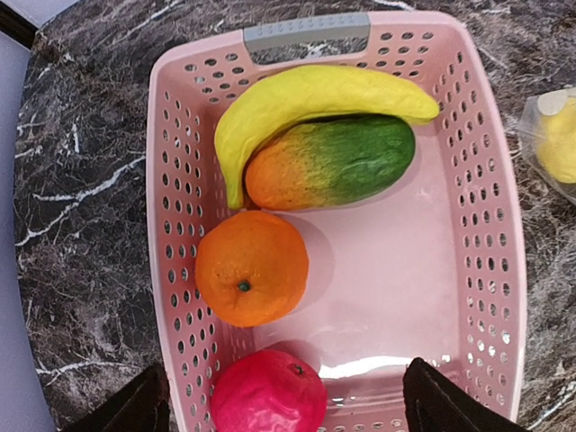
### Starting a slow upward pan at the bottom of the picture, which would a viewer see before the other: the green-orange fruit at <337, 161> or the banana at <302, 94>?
The green-orange fruit.

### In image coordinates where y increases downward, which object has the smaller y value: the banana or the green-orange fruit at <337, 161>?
The banana.

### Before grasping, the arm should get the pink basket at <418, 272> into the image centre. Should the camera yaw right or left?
Right.

